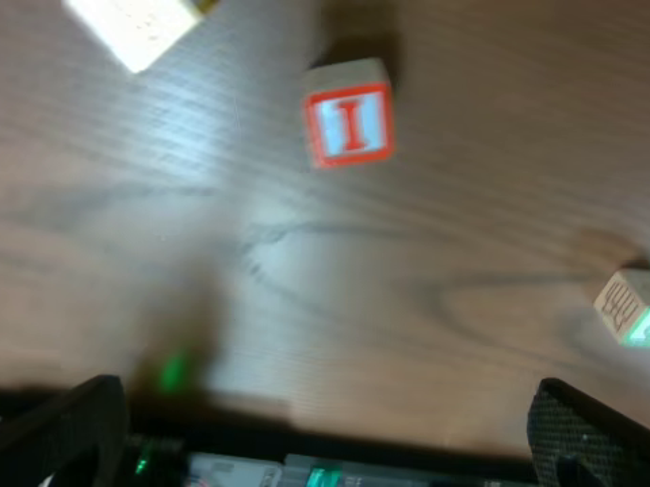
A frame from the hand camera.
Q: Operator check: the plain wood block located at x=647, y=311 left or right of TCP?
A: Right
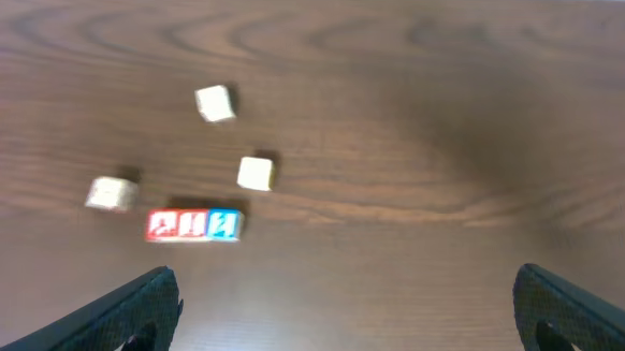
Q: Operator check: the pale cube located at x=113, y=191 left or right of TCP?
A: Left
